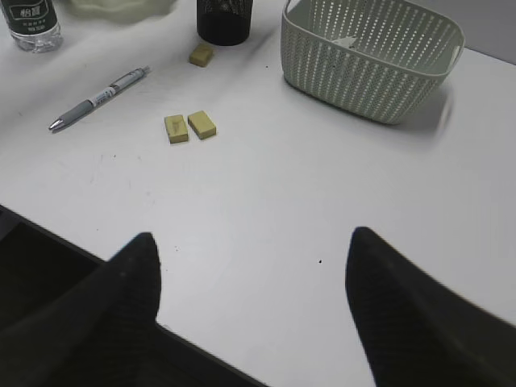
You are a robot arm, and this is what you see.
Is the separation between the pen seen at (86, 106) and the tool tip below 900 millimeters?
yes
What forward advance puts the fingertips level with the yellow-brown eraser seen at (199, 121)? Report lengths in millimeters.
Roughly 346 millimeters.
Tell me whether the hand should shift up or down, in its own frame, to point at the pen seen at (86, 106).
In the gripper frame, pointing straight at the pen seen at (86, 106) requires the gripper to move down.
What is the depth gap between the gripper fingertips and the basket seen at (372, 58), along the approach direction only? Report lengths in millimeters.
About 341 millimeters.
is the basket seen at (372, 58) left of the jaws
no
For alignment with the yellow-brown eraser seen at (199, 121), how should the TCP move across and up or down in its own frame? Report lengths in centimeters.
Go 5.9 centimeters to the left and 5.6 centimeters down.
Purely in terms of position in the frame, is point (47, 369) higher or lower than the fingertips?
Point (47, 369) is lower in the frame.
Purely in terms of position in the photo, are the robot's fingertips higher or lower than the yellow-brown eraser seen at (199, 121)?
The robot's fingertips are lower in the photo.
